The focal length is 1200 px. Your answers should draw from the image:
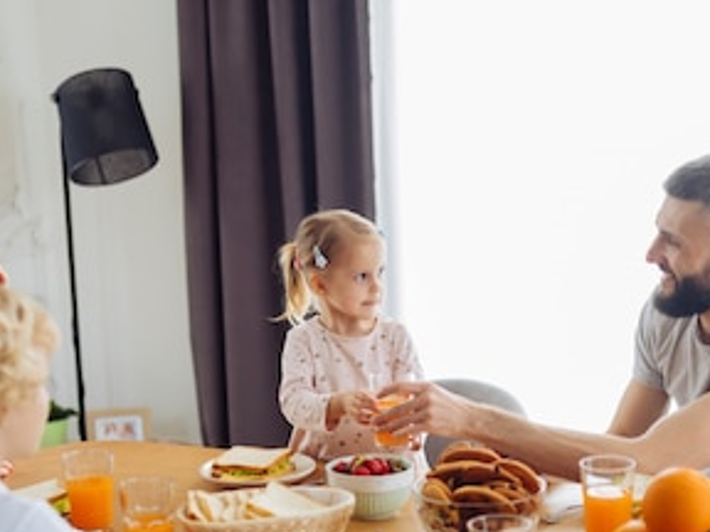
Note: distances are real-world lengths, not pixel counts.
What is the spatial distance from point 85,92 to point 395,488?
7.63 ft

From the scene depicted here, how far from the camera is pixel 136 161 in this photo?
4.02m

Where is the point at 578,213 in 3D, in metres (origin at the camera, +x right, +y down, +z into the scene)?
(0.67, -0.16, 3.59)

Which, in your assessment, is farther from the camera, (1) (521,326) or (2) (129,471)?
(1) (521,326)

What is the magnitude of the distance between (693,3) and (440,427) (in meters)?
1.77

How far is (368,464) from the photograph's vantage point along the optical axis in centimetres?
200

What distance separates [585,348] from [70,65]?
217cm

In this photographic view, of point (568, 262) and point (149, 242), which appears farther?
point (149, 242)

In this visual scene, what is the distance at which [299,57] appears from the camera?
3872mm

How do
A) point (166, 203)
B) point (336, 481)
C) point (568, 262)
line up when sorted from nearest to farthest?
point (336, 481) < point (568, 262) < point (166, 203)

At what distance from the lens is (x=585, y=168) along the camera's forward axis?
3.58 metres

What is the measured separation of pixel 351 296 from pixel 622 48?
4.26 ft

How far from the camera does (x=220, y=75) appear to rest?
3.98 meters

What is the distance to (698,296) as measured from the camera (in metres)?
2.33

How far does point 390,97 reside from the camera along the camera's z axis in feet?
12.5

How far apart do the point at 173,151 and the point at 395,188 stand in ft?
2.98

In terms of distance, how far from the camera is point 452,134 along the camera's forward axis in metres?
3.81

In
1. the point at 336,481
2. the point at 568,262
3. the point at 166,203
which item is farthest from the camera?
the point at 166,203

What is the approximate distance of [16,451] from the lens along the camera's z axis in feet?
5.13

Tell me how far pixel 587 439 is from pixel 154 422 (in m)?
2.69

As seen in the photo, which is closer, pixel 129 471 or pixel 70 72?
pixel 129 471

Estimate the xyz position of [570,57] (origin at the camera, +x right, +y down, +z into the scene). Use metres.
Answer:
(0.64, -0.61, 3.59)

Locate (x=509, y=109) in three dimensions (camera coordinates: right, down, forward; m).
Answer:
(0.47, -0.48, 3.71)
